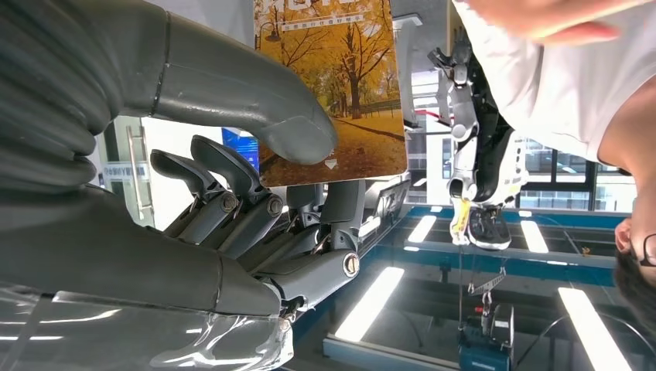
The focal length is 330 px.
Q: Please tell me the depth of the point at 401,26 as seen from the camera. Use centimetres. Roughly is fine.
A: 329
